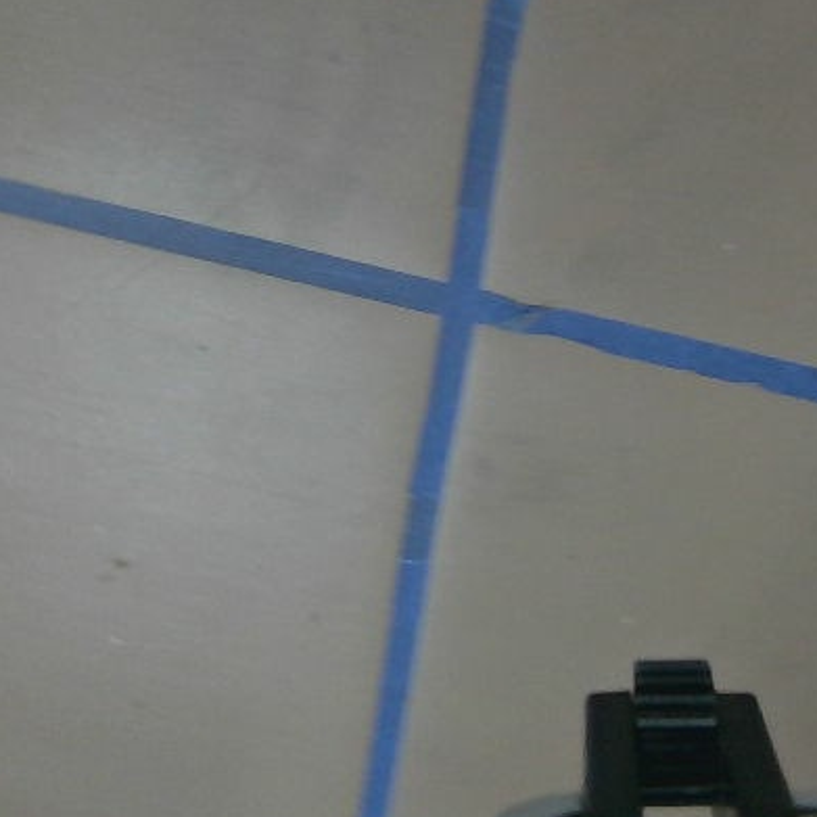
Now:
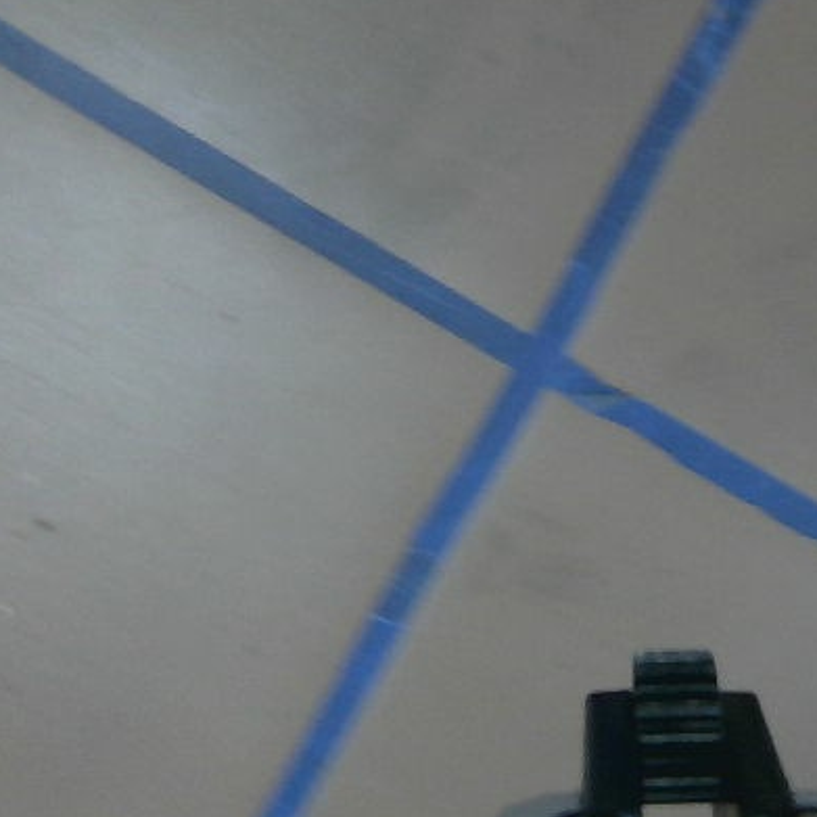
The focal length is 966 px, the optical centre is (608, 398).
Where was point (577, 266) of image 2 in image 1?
[465, 211]
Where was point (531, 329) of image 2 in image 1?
[446, 277]
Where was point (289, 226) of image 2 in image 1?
[222, 256]
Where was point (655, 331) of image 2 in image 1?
[548, 245]
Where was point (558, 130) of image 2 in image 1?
[409, 100]
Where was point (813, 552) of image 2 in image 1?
[751, 395]
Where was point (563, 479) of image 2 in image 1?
[516, 397]
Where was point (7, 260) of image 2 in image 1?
[18, 356]
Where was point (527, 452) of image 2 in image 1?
[479, 383]
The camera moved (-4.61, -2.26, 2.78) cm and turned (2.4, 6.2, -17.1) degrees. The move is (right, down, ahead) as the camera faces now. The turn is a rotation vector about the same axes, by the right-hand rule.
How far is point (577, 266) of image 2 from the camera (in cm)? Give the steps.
Match in image 1: (465, 211)
Lens distortion: small
With the camera's turn undone = (465, 211) rotated by (-2.4, -6.2, 17.1) degrees = (416, 199)
Parallax in x = 416 − 577 = -161 px
Pixels from centre = 416 − 608 = -192 px
Depth = (focal length × move right − pixels from centre × move ahead) / parallax = (966 × (-4.61) − (-192) × 2.78) / (-161) = (-4453.26 − (-533.76)) / (-161) = -3919.5 / (-161) = 24.3 cm
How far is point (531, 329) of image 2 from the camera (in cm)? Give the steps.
Match in image 1: (446, 277)
Lens distortion: small
With the camera's turn undone = (446, 277) rotated by (-2.4, -6.2, 17.1) degrees = (377, 257)
Parallax in x = 377 − 531 = -154 px
Pixels from centre = 377 − 608 = -231 px
Depth = (focal length × move right − pixels from centre × move ahead) / parallax = (966 × (-4.61) − (-231) × 2.78) / (-154) = (-4453.26 − (-642.18)) / (-154) = -3811.08 / (-154) = 24.7 cm
